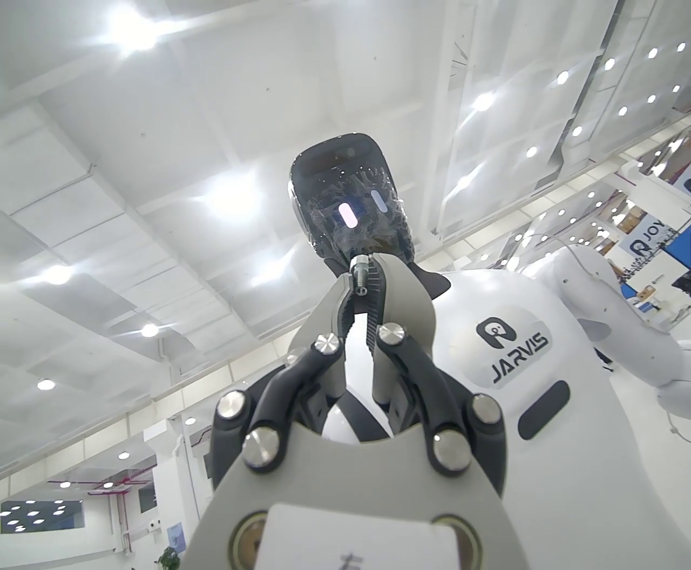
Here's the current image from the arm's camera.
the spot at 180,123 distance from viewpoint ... 2.922m
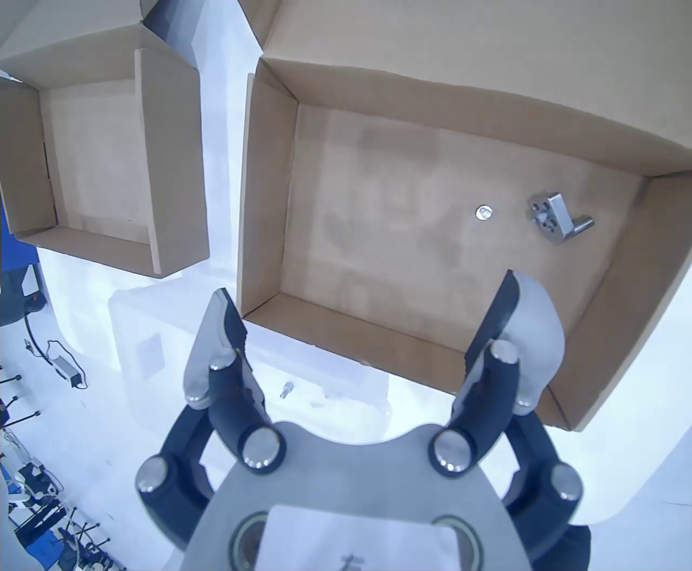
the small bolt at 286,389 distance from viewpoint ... 0.354m
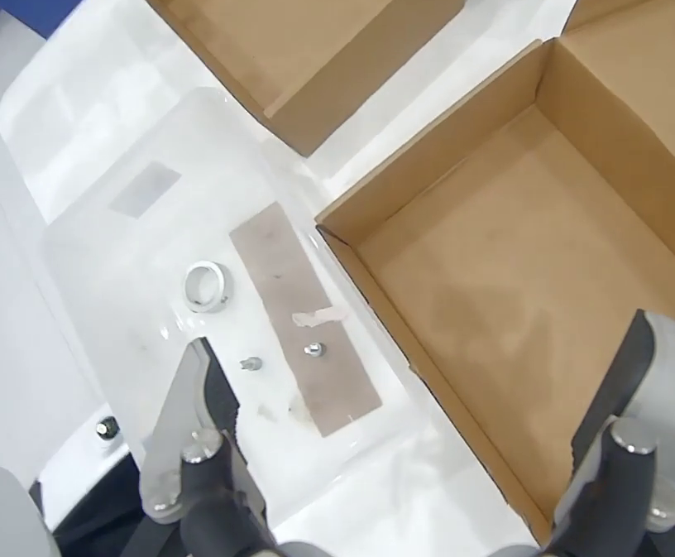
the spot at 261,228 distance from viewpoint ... 0.399m
